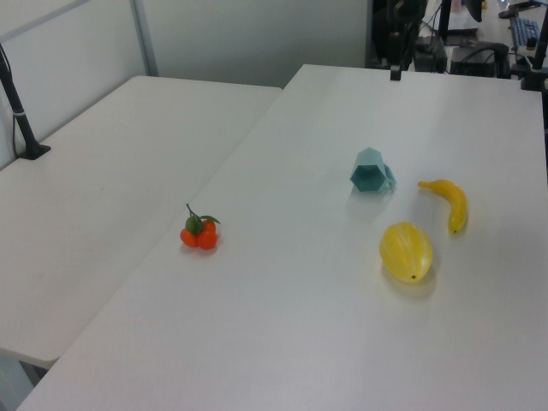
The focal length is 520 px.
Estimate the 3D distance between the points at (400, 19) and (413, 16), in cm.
2.6
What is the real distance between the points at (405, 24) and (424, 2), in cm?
5.3
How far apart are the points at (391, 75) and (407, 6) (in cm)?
13.7
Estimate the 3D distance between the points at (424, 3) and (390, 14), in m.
0.067
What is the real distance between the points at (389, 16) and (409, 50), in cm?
12.1
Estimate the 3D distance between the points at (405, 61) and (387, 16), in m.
0.137
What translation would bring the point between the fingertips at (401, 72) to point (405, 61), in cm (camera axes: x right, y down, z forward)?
1.6, -3.1, 2.6
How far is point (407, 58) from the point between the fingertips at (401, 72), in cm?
4.5
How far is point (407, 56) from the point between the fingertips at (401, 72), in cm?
4.7
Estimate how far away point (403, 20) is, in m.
1.019
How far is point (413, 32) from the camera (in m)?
1.069
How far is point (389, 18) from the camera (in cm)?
103.8
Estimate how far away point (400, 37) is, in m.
1.013
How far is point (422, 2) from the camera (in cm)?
100.6
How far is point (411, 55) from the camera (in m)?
1.136
